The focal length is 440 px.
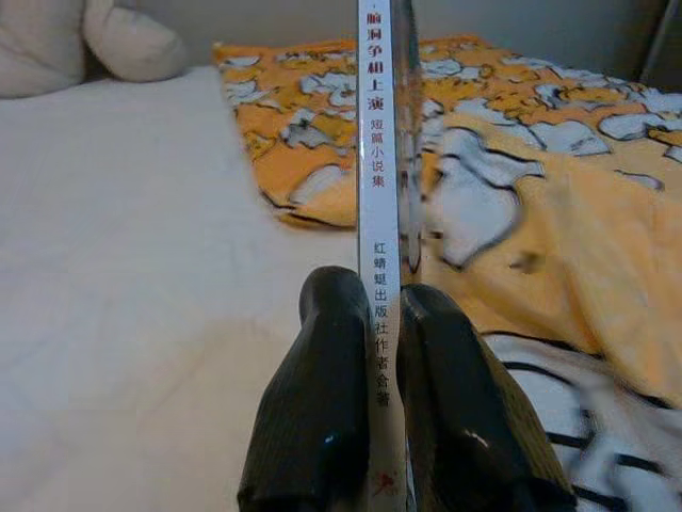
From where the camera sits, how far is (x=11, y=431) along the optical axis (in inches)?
10.62

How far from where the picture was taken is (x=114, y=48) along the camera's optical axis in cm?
92.8

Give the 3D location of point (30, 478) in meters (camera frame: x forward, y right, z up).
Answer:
(0.246, -0.179, -0.124)

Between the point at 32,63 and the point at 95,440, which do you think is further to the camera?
the point at 32,63

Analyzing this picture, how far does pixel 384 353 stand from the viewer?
0.093 meters

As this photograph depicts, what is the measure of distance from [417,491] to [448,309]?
31 mm

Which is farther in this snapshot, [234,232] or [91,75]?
[91,75]

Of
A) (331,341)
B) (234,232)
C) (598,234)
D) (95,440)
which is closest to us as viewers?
(331,341)

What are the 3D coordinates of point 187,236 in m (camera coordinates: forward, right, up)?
(0.445, -0.163, 0.023)

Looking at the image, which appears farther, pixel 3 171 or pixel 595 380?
pixel 3 171

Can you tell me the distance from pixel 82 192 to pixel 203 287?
281 millimetres

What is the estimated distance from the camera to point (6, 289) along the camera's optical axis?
383 mm

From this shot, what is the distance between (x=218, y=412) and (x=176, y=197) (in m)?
0.317

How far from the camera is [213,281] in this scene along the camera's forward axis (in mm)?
382

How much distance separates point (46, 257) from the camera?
42.3 centimetres

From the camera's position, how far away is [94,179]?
564mm

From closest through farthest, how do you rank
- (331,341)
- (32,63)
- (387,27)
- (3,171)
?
(331,341) → (387,27) → (3,171) → (32,63)

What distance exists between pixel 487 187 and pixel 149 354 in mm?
299

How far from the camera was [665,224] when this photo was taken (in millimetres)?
331

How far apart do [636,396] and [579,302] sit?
0.207 feet

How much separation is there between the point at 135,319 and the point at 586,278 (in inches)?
13.35

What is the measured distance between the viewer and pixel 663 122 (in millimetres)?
647

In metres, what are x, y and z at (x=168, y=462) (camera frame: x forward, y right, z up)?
(0.250, -0.102, -0.118)
